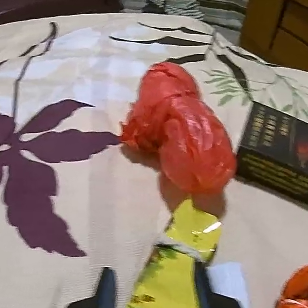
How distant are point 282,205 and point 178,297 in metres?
0.09

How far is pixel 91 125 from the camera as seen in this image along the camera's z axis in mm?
192

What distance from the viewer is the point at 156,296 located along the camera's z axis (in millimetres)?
101

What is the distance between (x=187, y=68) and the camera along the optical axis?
271 mm

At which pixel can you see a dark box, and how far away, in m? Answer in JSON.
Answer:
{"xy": [302, 162], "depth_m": 0.161}

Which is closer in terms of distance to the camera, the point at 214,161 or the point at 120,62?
the point at 214,161

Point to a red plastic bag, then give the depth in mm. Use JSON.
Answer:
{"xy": [181, 128], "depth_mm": 145}

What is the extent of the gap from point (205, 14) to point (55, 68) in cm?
212.7

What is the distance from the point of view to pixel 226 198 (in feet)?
0.53

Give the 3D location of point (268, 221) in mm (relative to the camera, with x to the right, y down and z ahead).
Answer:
(64, 36, 154)

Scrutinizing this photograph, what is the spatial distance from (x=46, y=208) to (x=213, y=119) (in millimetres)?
97

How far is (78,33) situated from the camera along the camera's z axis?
0.35 meters

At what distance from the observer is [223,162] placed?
0.14 m

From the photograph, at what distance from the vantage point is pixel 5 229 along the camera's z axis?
0.13 m

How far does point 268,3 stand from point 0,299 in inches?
73.07

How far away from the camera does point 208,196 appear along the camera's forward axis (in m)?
0.16

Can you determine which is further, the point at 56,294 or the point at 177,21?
the point at 177,21

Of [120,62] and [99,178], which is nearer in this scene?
[99,178]

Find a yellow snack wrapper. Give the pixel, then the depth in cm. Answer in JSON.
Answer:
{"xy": [167, 307], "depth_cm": 9.7}

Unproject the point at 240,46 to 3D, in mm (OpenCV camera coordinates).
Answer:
(575, -738, 1864)
